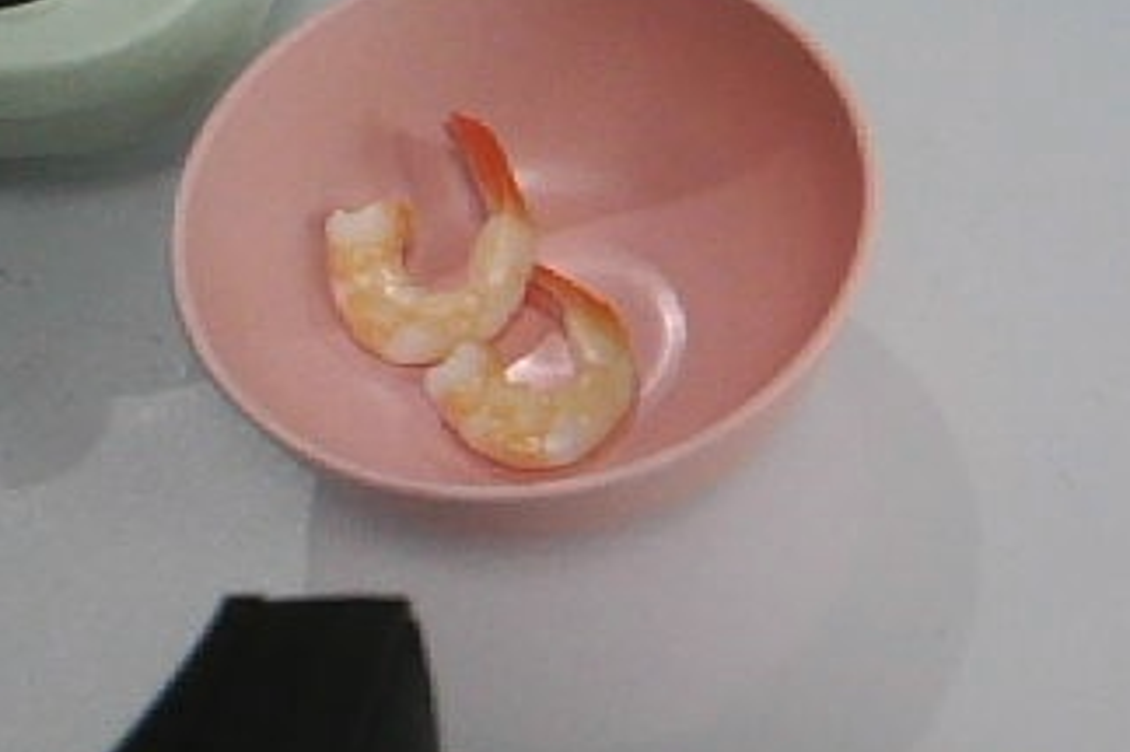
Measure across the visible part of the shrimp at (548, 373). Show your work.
Actual size ≈ 4.4 cm
Edges: (473, 447), (613, 311)
Apparent size = √((613 - 473)² + (447 - 311)²) = 195 px
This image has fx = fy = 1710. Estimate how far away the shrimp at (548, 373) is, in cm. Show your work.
Depth = focal length × actual size / apparent size = 1710 × 4.4 / 195 = 38.6 cm
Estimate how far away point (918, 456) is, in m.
0.362
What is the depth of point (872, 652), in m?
0.337
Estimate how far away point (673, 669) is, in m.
0.337
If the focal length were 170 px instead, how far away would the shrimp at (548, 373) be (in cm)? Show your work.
Depth = focal length × actual size / apparent size = 170 × 4.4 / 195 = 3.8 cm
